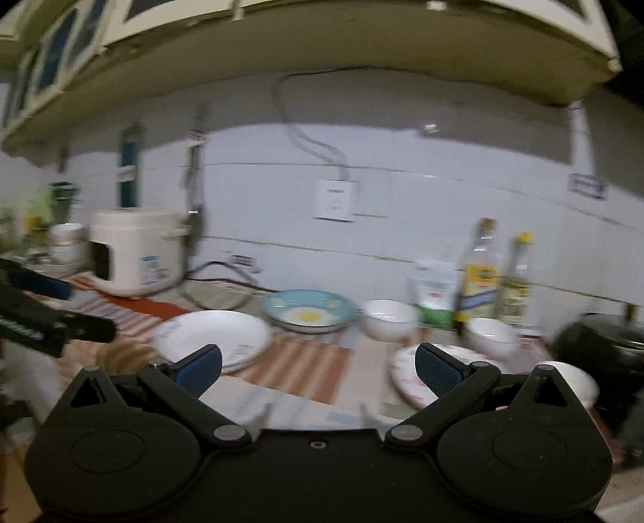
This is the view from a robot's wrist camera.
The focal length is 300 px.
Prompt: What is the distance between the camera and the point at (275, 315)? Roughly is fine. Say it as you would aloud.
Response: Sixty-two centimetres.

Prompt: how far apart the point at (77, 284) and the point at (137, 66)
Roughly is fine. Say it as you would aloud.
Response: Sixty-three centimetres.

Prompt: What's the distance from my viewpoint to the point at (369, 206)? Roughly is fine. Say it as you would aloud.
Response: Sixty-seven centimetres.

